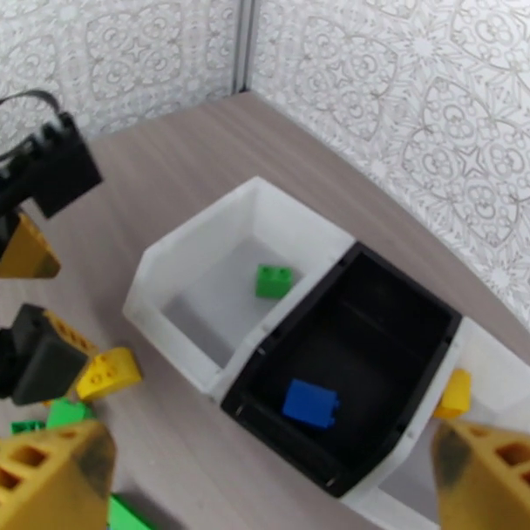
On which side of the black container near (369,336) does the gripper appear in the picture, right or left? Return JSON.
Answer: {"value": "left"}
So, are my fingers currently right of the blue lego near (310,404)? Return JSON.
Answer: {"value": false}
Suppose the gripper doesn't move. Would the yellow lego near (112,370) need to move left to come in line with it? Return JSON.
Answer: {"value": false}
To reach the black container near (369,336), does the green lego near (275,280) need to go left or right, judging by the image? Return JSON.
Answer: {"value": "right"}
